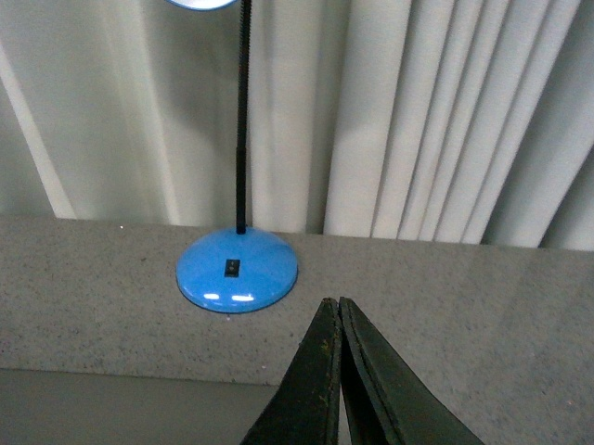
Work out how far the spot at <176, 305> is from the camera's viewpoint.
A. 18.3 cm
B. 38.7 cm
B.
Measured from the camera, is the spot at <563, 250> farther than the spot at <67, 374>?
A. Yes
B. No
A.
How far back from the lens is the spot at <222, 402>?
A. 29.2 cm
B. 125.5 cm
C. 60.6 cm
A.
